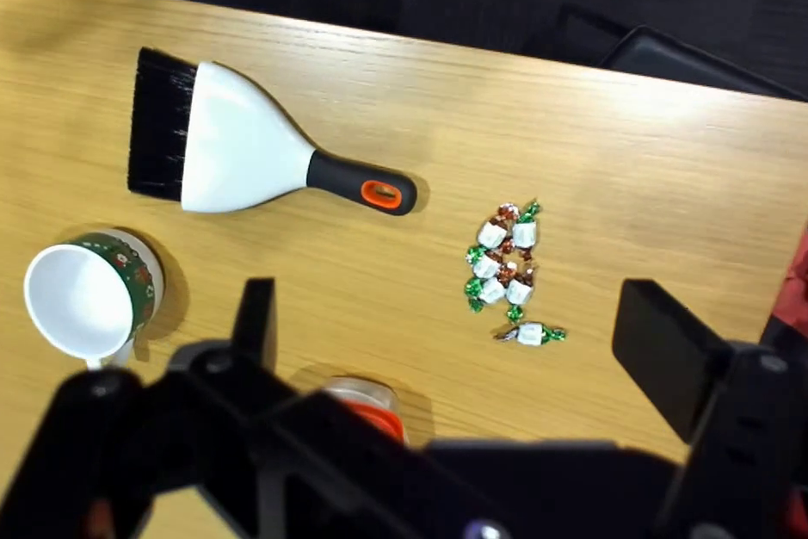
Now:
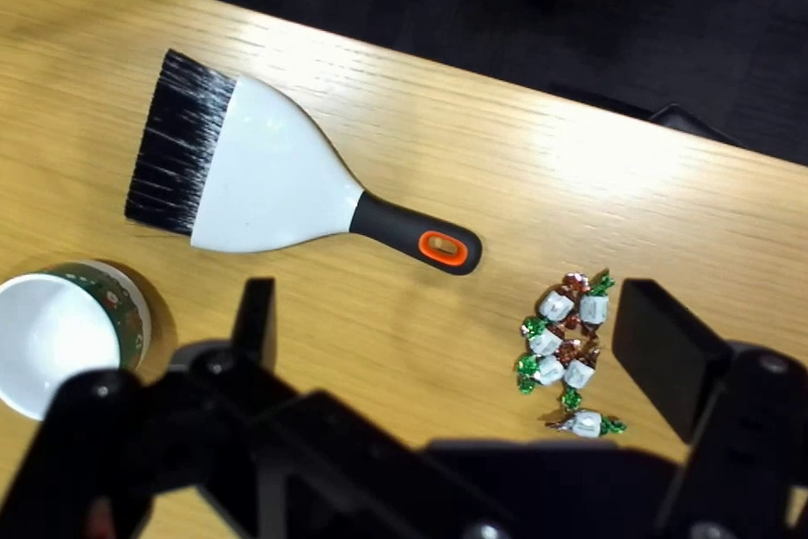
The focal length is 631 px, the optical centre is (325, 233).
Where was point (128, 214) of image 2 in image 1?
[131, 189]
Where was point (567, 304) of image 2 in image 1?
[500, 232]
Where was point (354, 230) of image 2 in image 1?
[310, 184]
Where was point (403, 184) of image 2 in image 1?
[350, 139]
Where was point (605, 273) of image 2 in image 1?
[533, 202]
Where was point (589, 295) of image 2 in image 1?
[519, 223]
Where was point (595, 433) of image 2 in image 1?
[537, 341]
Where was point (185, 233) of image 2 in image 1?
[177, 200]
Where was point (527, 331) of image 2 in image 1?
[471, 259]
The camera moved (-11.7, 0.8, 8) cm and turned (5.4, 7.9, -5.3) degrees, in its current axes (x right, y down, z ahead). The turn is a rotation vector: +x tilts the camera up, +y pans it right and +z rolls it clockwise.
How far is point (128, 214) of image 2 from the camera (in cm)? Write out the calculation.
Match in image 1: (131, 189)
Lens distortion: small
Corrected for the turn = (131, 189) rotated by (-5.4, -7.9, 5.3) degrees = (34, 225)
Disparity in x = 34 − 128 = -94 px
Pixels from centre = 34 − 325 = -291 px
Depth = (focal length × move right − pixels from centre × move ahead) ÷ disparity = (631 × (-11.7) − (-291) × 8) ÷ (-94) = (-7382.7 − (-2328)) ÷ (-94) = -5054.7 ÷ (-94) = 53.8 cm
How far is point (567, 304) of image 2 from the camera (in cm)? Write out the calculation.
Match in image 1: (500, 232)
Lens distortion: small
Corrected for the turn = (500, 232) rotated by (-5.4, -7.9, 5.3) degrees = (407, 303)
Disparity in x = 407 − 567 = -160 px
Pixels from centre = 407 − 325 = 82 px
Depth = (focal length × move right − pixels from centre × move ahead) ÷ disparity = (631 × (-11.7) − 82 × 8) ÷ (-160) = (-7382.7 − 656) ÷ (-160) = -8038.7 ÷ (-160) = 50.2 cm
